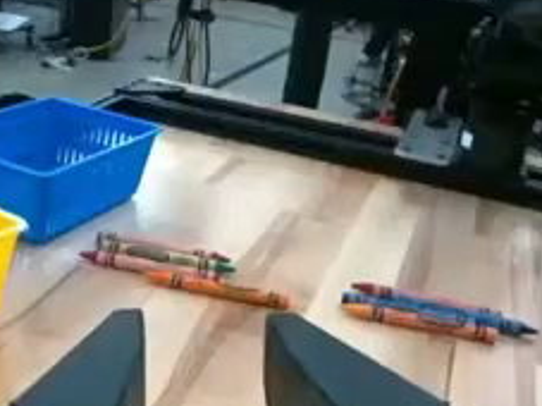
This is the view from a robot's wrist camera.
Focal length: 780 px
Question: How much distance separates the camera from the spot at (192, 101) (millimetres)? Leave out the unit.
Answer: 837

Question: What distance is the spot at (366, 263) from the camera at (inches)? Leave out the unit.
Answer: 22

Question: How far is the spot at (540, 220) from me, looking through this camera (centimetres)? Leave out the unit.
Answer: 71

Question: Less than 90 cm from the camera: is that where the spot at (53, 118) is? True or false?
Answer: True

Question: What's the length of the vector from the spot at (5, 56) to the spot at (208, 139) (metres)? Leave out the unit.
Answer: 3.87

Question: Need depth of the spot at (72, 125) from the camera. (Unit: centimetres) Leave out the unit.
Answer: 62

